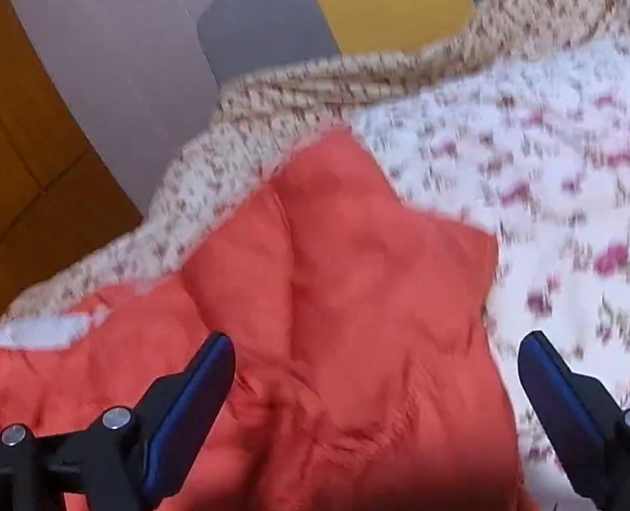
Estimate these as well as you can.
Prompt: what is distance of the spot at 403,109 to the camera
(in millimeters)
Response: Roughly 680 mm from the viewpoint.

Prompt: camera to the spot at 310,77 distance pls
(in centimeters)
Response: I'd say 100 cm.

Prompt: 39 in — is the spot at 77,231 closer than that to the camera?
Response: Nope.

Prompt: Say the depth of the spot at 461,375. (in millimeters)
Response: Roughly 114 mm from the viewpoint.

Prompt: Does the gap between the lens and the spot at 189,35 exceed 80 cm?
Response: Yep.

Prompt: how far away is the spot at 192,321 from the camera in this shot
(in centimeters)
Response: Looks like 20 cm.

